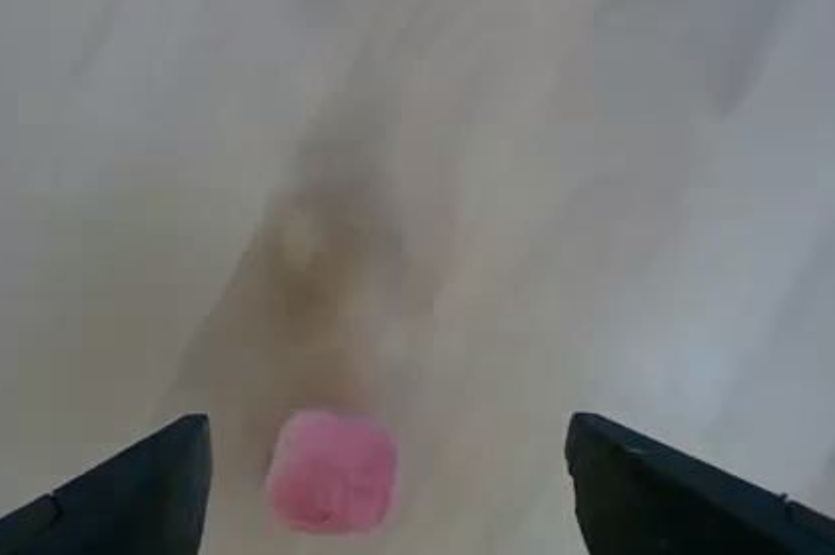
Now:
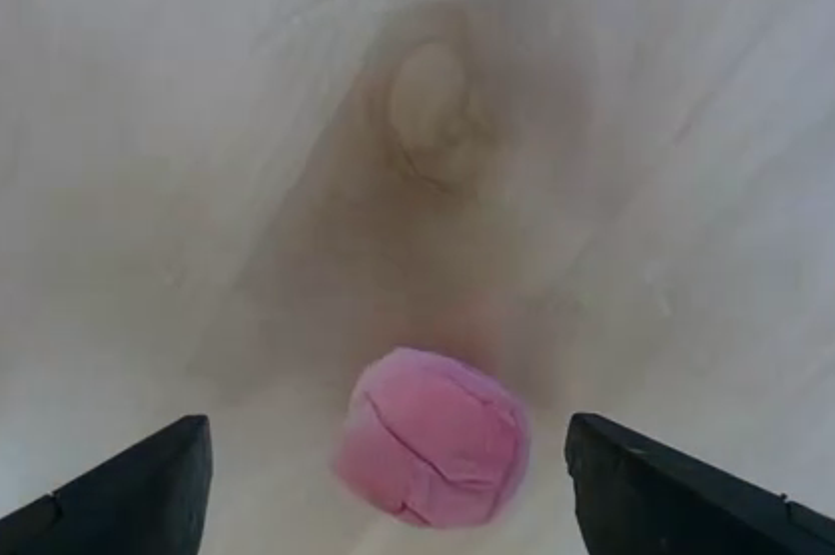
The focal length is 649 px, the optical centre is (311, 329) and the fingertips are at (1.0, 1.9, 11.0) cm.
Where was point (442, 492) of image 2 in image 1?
[352, 501]
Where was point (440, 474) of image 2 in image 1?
[350, 489]
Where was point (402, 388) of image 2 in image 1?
[318, 433]
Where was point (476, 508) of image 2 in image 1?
[373, 509]
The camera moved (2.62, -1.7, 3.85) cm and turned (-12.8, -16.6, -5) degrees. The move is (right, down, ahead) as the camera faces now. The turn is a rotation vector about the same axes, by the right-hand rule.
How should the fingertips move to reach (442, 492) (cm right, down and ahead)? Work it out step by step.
Same point in image 1: (352, 501)
Lens distortion: small
With the camera's turn undone = (352, 501) rotated by (12.8, 16.6, 5) degrees = (536, 368)
Disparity in y = 368 - 492 = -124 px
Pixels from centre = 368 - 329 = 39 px
Depth = (focal length · move down - pixels from centre · move ahead) / disparity = (649 · (-1.7) - 39 · 3.85) / (-124) = (-1103.3 - 150.15) / (-124) = -1253.45 / (-124) = 10.1 cm
Right of the camera = (x - centre x) · depth / focal length = (442 - 311) · 10.1 / 649 = 2.0 cm
Down from the camera = (y - centre y) · depth / focal length = (492 - 329) · 10.1 / 649 = 2.5 cm
From the fingertips = (right, down, depth) - fingertips = (2.0, 2.5, 10.1) - (1.0, 1.9, 11.0) = (1.0, 0.6, -0.9) cm
Is that point where the fingertips would close? yes
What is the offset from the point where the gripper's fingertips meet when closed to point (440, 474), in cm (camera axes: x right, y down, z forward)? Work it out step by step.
Same point in image 1: (350, 489)
Lens distortion: small
With the camera's turn undone = (350, 489) rotated by (12.8, 16.6, 5) degrees = (535, 356)
Disparity in y = 356 - 474 = -118 px
Pixels from centre = 356 - 329 = 27 px
Depth = (focal length · move down - pixels from centre · move ahead) / disparity = (649 · (-1.7) - 27 · 3.85) / (-118) = (-1103.3 - 103.95) / (-118) = -1207.25 / (-118) = 10.2 cm
Right of the camera = (x - centre x) · depth / focal length = (440 - 311) · 10.2 / 649 = 2.0 cm
Down from the camera = (y - centre y) · depth / focal length = (474 - 329) · 10.2 / 649 = 2.3 cm
From the fingertips = (right, down, depth) - fingertips = (2.0, 2.3, 10.2) - (1.0, 1.9, 11.0) = (1.0, 0.4, -0.8) cm
Is that point where the fingertips would close? yes
